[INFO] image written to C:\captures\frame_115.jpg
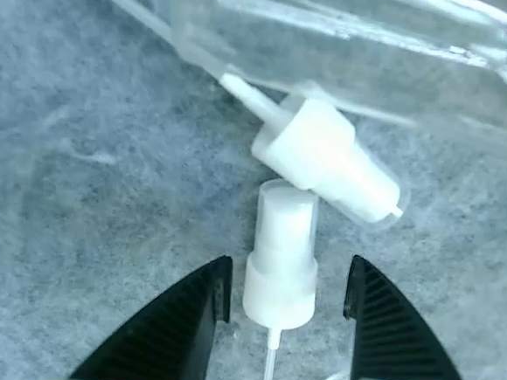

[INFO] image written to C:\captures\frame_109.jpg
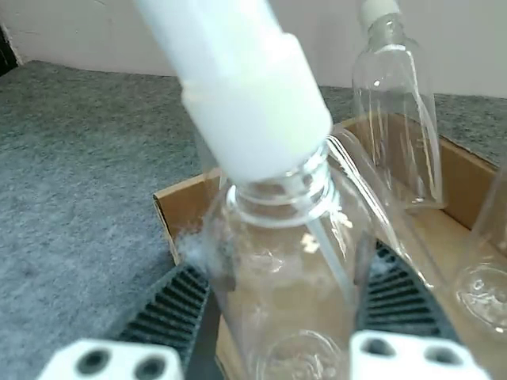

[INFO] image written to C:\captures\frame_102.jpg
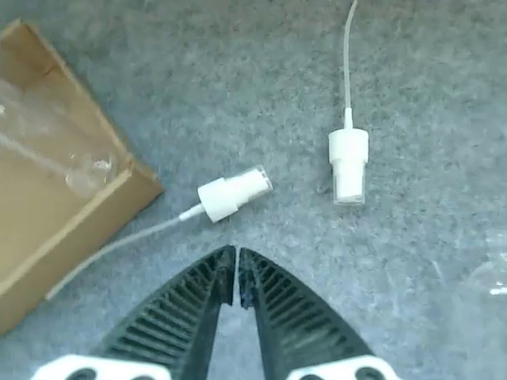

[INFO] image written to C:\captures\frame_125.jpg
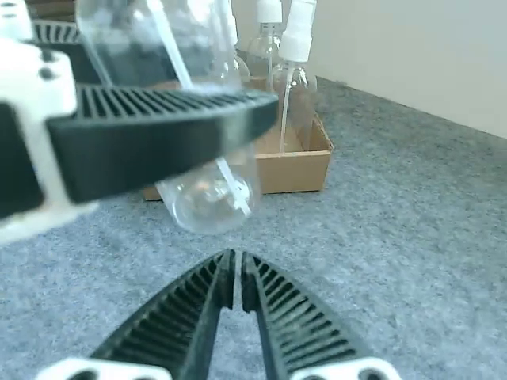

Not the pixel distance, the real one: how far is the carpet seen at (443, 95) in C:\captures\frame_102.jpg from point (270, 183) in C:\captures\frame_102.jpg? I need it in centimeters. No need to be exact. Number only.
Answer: 12
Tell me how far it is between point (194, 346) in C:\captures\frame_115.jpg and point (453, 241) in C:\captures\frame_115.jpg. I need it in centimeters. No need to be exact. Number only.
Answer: 9
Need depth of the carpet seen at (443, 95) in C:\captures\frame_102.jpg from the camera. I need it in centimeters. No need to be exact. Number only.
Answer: 22
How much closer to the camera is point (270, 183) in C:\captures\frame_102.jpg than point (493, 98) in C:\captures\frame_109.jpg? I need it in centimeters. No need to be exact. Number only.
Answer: 9
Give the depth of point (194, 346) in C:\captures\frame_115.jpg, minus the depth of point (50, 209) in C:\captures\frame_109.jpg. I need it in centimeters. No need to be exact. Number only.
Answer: -15
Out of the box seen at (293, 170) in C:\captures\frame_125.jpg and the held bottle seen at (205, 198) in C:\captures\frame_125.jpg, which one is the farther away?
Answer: box
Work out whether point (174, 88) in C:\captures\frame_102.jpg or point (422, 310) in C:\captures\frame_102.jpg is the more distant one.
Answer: point (174, 88) in C:\captures\frame_102.jpg
